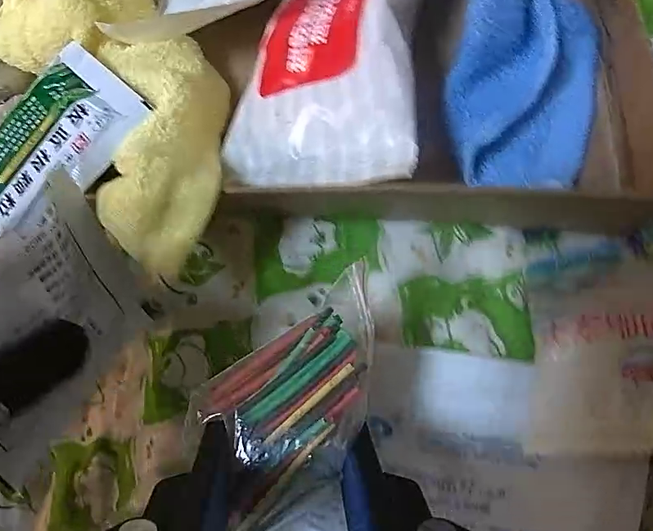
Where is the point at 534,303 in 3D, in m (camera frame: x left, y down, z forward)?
(-0.062, 0.010, 0.140)

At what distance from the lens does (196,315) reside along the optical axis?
0.171 m

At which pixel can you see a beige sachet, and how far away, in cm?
(635,366), 11.0 cm

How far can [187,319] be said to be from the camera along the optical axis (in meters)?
0.172

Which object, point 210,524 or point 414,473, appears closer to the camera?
point 210,524

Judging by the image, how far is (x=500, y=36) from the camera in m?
0.146

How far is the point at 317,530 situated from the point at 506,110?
0.451 ft

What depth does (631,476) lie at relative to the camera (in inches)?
4.28

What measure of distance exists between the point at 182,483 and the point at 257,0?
0.155 m

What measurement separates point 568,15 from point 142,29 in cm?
16.2

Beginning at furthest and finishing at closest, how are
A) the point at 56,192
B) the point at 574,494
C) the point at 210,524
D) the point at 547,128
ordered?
the point at 547,128
the point at 56,192
the point at 574,494
the point at 210,524

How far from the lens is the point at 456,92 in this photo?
0.157m

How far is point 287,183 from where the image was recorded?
143 mm

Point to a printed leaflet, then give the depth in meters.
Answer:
[496, 489], 0.117 meters

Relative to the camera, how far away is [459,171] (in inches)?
6.18

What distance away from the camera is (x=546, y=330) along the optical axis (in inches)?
5.05

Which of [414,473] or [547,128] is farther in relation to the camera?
[547,128]

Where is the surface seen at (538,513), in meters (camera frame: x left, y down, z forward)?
(-0.056, 0.062, 0.111)

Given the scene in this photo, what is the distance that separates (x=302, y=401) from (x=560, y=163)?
0.373 ft
